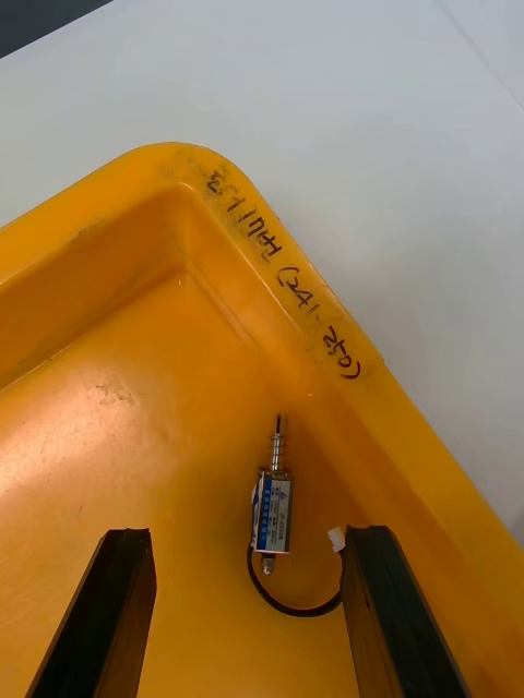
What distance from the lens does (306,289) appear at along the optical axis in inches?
4.92

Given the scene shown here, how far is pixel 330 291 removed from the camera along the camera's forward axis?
126 millimetres

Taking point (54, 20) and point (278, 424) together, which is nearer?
point (278, 424)

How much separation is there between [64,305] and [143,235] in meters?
0.038

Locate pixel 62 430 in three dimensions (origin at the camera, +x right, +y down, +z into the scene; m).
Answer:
(-0.077, 0.038, 0.175)

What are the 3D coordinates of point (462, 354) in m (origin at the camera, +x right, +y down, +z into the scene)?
(0.100, 0.008, 0.203)

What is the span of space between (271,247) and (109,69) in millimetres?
150

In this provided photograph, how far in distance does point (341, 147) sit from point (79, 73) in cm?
13.1

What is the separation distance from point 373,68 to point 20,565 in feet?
0.930

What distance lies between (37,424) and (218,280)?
0.095m

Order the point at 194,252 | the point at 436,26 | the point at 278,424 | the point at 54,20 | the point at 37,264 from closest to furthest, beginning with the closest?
1. the point at 37,264
2. the point at 194,252
3. the point at 278,424
4. the point at 54,20
5. the point at 436,26

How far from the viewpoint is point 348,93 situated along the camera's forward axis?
0.717 feet

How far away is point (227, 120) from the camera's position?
0.682 ft

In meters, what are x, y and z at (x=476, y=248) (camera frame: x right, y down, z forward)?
(0.112, -0.045, 0.213)

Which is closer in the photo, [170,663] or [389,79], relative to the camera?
[170,663]

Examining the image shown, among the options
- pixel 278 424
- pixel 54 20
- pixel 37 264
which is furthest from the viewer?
pixel 54 20

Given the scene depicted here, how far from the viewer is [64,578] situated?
0.166 meters

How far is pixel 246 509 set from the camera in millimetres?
178

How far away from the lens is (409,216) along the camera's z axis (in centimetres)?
21.1

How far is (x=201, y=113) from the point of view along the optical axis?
207mm

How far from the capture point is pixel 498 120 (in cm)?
22.7

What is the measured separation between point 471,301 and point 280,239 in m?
0.128

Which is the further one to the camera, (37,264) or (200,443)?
(200,443)
